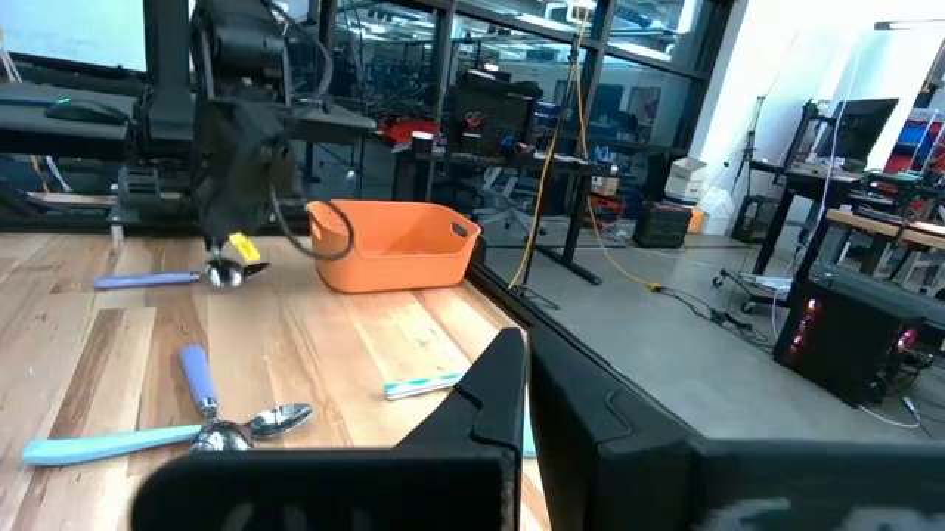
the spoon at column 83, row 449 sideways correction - 24.8 centimeters to the left
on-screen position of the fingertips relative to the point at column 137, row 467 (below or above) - above
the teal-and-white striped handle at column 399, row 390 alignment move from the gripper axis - 7.8 centimeters to the left, 17.7 centimeters down
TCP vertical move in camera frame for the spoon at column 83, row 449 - down
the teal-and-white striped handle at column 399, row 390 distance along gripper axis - 23.6 centimeters
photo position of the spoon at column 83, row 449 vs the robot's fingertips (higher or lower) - lower
